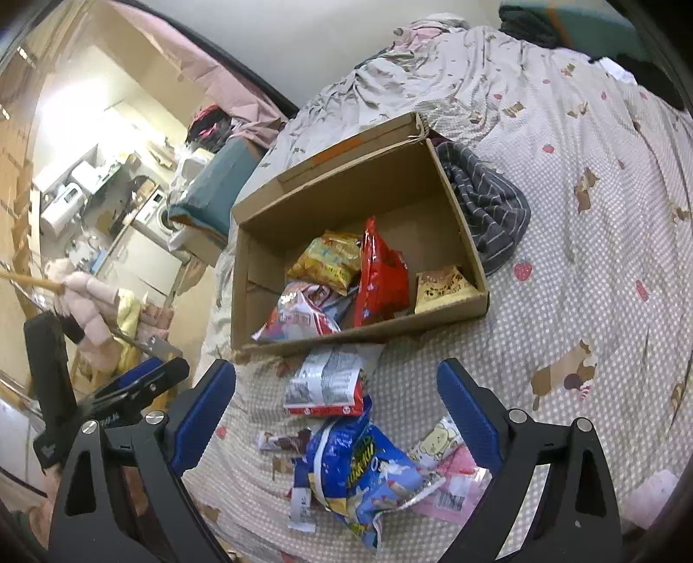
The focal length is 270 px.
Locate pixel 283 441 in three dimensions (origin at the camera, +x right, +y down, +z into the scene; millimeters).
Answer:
(-62, 181, 274)

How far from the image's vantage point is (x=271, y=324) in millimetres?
305

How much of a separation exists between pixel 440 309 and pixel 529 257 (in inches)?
5.60

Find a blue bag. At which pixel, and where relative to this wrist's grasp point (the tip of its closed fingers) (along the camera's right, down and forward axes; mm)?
(360, 467), offset (21, 126, 72)

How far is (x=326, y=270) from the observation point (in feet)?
1.03

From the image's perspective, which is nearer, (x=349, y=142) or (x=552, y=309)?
(x=552, y=309)

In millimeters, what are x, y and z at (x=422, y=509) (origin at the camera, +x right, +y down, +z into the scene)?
(78, 198, 168)

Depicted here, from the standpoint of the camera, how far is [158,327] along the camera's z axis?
6.511 ft

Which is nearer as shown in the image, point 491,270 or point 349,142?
point 491,270

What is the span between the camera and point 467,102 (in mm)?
436

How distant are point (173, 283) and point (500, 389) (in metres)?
2.95

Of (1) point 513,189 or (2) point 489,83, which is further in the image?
(2) point 489,83

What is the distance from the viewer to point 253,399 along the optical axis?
33.4 centimetres

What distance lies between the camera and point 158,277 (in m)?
2.30

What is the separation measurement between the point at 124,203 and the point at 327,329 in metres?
3.34

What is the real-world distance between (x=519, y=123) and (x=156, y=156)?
11.198 feet

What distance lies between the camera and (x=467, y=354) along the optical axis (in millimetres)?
230

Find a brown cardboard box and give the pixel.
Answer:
(458, 225)

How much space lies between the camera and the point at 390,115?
57.2 cm
